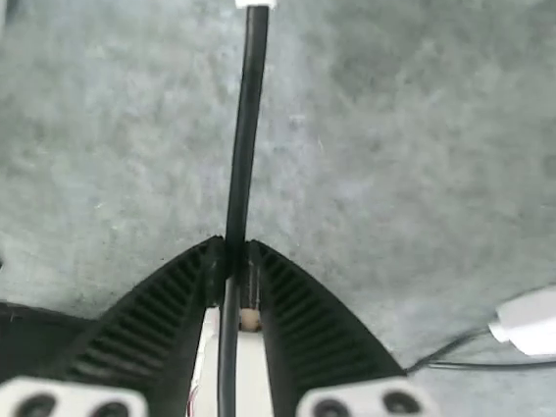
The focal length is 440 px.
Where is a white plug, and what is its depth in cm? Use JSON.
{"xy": [533, 321], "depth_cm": 21.7}
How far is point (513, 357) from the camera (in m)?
0.266
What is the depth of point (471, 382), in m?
0.288
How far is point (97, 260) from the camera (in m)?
0.217
